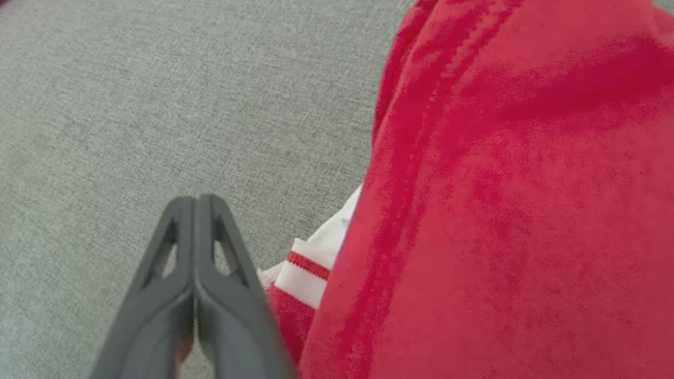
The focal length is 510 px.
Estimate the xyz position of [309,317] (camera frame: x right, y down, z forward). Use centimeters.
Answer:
(-0.9, 4.0, 15.9)

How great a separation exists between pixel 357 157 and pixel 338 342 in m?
0.073

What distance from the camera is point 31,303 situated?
0.208m

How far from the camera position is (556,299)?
149mm

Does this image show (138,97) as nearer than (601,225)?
No

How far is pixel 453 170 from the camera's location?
0.162m

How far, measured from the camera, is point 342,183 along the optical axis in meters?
0.193

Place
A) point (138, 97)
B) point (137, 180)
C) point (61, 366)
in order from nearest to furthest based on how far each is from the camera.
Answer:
point (61, 366), point (137, 180), point (138, 97)

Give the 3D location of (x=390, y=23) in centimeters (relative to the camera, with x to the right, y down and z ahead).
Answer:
(2.2, -7.1, 22.8)

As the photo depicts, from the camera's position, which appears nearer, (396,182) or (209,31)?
(396,182)

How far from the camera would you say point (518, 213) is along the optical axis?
0.156 meters

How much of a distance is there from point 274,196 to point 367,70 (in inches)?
2.59

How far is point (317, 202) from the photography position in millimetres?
192

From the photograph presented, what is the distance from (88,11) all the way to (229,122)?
0.155m

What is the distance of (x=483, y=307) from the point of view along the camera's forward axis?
15.0 centimetres

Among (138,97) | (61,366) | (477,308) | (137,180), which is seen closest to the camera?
(477,308)

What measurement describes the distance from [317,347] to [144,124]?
14.2cm

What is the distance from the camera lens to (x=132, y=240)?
204mm

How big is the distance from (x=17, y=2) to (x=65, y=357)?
279mm

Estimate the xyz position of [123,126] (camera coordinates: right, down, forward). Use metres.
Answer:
(-0.104, -0.032, 0.234)

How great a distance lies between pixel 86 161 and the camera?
9.12 inches

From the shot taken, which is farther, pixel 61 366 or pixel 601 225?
pixel 61 366

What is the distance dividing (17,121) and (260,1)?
0.509 ft
